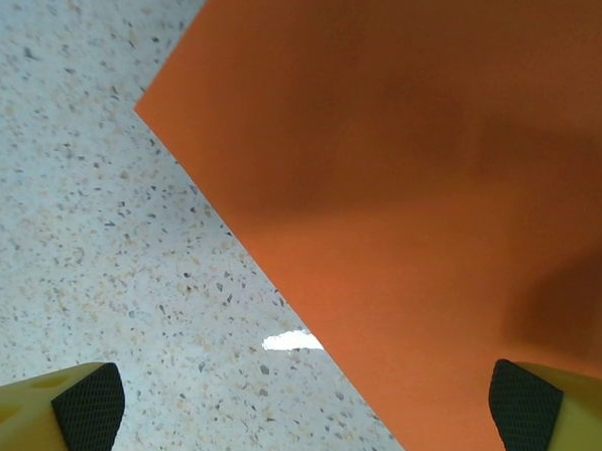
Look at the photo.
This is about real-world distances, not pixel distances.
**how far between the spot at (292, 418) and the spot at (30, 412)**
approximately 0.095 m

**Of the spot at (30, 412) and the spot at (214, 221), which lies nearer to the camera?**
the spot at (30, 412)

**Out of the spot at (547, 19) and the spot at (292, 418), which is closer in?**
the spot at (547, 19)

